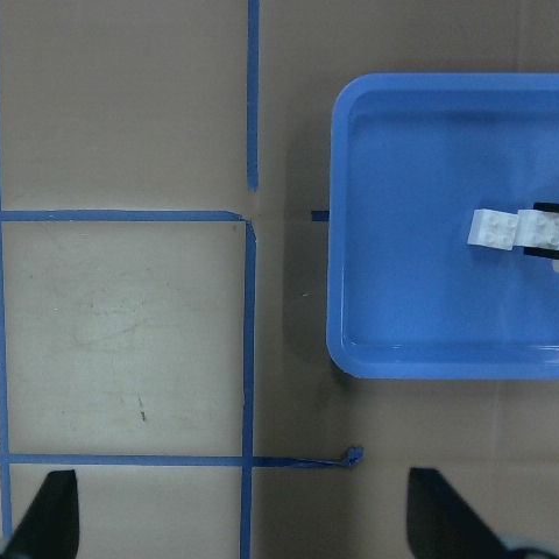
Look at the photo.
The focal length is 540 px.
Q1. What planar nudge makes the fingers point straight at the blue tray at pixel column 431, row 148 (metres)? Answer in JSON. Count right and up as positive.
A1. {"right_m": 0.193, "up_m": 0.140}

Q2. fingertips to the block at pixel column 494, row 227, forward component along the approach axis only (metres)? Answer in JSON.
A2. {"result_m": 0.331}

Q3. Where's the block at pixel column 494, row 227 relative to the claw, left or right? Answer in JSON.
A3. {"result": "right"}

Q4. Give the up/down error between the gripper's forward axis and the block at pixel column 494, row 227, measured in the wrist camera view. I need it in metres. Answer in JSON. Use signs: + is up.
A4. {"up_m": 0.069}

